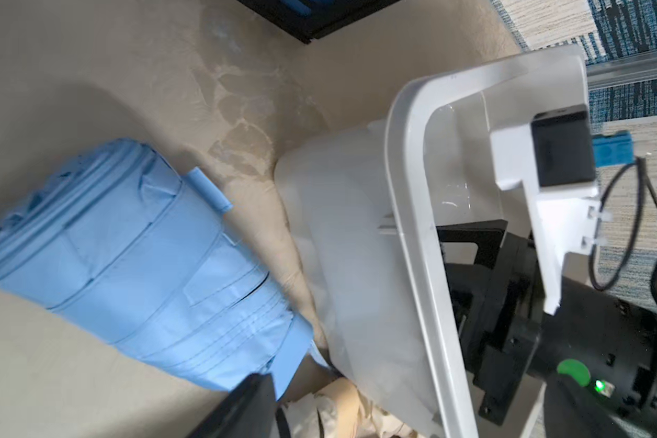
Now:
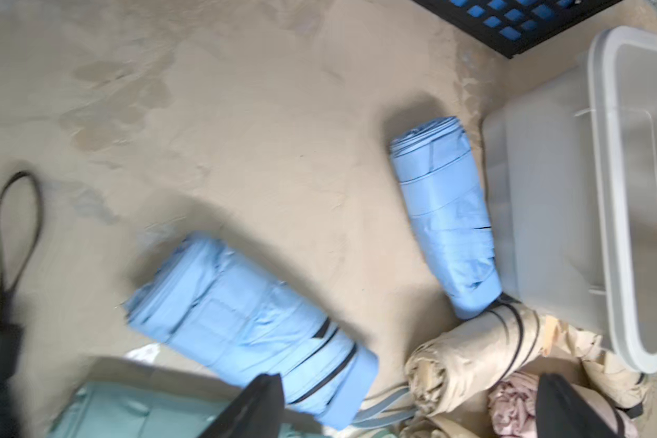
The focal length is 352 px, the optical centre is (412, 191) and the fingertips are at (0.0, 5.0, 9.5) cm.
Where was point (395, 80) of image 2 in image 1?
[54, 63]
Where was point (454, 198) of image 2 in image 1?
[174, 288]
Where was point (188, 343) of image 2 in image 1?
out of view
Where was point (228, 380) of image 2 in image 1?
out of view
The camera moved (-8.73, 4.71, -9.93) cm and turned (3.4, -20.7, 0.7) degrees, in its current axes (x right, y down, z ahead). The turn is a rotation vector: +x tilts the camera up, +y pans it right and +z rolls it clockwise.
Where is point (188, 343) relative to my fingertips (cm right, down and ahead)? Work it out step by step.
Same point in image 1: out of view, so can't triangulate
Depth ≈ 18.8 cm
Right of the camera ≈ -12.0 cm
Down from the camera ≈ 7.6 cm
Offset = (right, down, depth) − fingertips = (-12.0, 7.6, 18.8) − (0.0, 5.0, 9.5) = (-12.0, 2.6, 9.3) cm
Between the fingers? no
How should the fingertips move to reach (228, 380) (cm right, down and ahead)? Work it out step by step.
Same point in image 1: out of view, so can't triangulate
Depth ≈ 20.6 cm
Right of the camera ≈ -10.8 cm
Down from the camera ≈ 10.4 cm
Offset = (right, down, depth) − fingertips = (-10.8, 10.4, 20.6) − (0.0, 5.0, 9.5) = (-10.8, 5.4, 11.1) cm
Between the fingers? no
